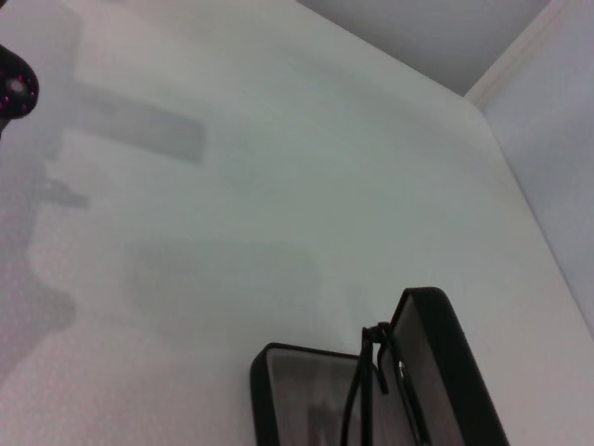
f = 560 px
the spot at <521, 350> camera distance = 46.5 centimeters
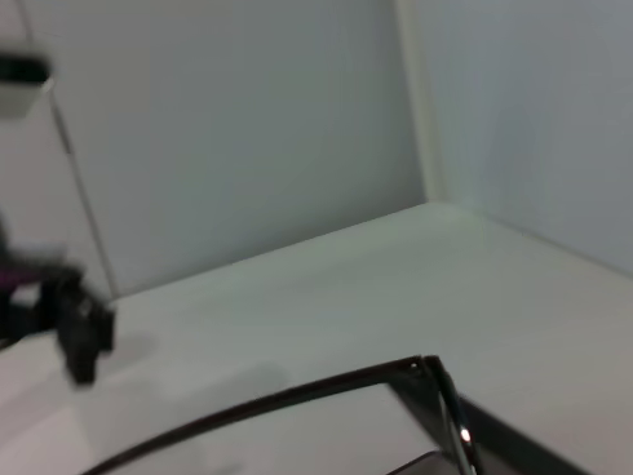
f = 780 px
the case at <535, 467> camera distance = 45.8 centimeters
